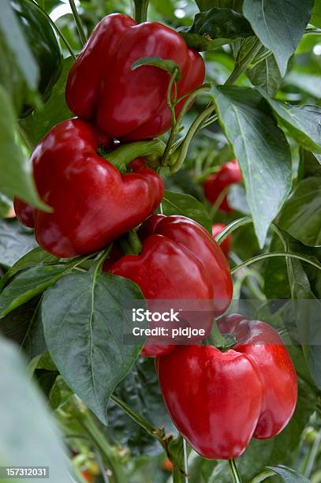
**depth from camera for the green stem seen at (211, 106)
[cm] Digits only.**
66.9

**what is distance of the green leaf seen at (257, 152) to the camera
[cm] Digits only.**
60.0

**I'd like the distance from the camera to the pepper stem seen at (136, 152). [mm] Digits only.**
661

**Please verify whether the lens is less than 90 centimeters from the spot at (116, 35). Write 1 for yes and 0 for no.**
1

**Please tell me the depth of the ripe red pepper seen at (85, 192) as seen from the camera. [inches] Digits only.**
24.4

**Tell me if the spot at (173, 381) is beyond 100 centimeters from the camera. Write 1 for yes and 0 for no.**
0

